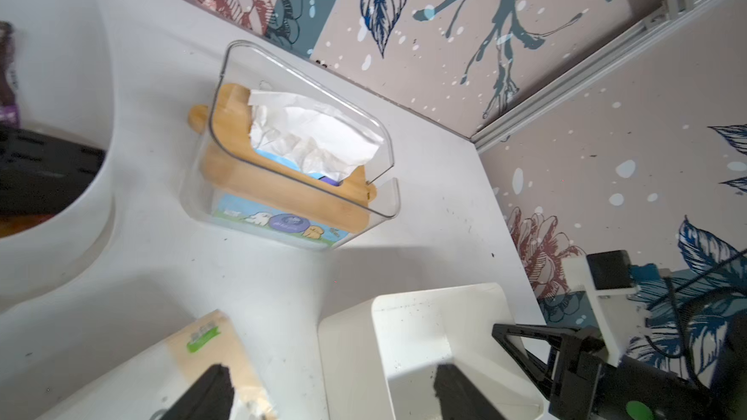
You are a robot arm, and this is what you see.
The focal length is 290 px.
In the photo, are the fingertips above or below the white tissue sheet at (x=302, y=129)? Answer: below
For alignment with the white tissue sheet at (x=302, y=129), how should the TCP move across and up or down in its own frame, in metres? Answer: 0.029 metres left, then 0.038 metres up
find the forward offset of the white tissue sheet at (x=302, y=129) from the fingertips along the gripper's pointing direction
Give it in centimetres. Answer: 19.1 centimetres
